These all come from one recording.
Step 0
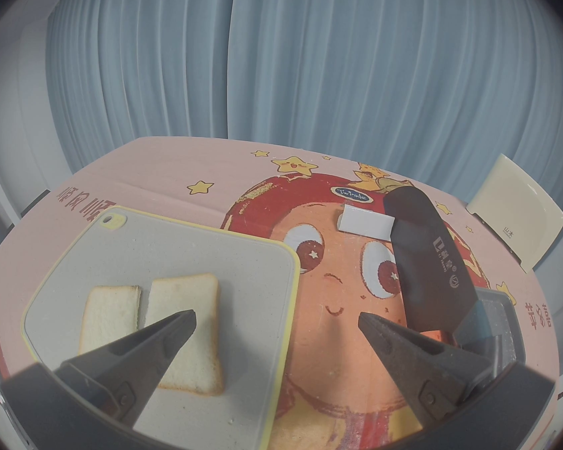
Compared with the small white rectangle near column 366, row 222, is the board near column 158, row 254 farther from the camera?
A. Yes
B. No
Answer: B
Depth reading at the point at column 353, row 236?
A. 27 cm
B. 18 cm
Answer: B
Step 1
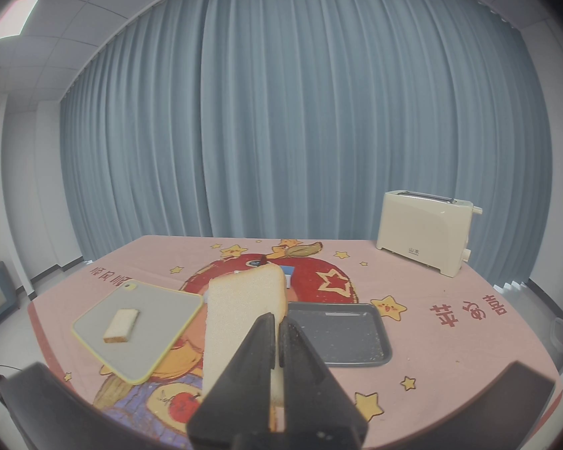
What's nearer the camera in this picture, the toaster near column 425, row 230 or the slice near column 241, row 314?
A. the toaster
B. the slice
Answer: B
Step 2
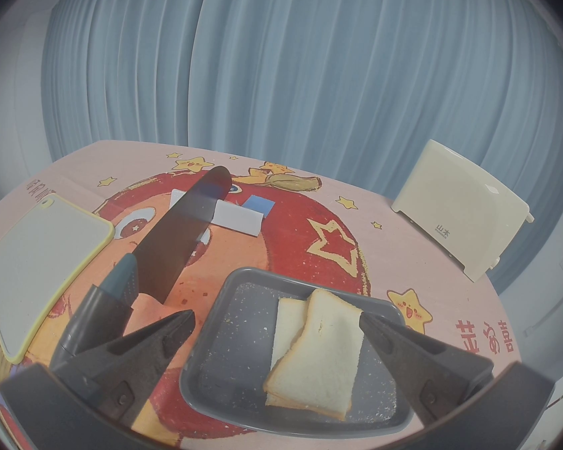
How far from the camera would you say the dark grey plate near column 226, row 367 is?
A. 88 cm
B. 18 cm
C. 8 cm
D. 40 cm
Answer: C
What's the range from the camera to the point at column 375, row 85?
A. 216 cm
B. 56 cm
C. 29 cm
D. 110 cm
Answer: B
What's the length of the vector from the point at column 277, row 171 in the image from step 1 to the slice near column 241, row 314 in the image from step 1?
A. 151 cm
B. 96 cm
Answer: B
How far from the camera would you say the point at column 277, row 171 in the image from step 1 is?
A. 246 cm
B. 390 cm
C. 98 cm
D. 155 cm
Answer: C
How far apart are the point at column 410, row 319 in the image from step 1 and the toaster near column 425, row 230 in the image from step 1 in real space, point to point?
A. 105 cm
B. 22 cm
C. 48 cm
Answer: B
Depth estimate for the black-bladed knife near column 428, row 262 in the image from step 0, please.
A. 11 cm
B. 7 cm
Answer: A
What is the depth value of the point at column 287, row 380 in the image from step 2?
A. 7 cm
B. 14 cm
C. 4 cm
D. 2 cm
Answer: A
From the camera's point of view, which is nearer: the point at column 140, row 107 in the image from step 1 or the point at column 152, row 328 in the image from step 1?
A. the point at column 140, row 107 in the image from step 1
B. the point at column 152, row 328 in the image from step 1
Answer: B
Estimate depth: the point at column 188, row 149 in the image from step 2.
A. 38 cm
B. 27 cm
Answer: A
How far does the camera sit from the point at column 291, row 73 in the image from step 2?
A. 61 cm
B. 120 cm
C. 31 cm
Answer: A
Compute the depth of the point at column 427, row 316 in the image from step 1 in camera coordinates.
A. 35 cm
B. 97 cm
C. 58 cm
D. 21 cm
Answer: D
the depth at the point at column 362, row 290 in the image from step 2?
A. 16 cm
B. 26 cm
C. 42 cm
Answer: A
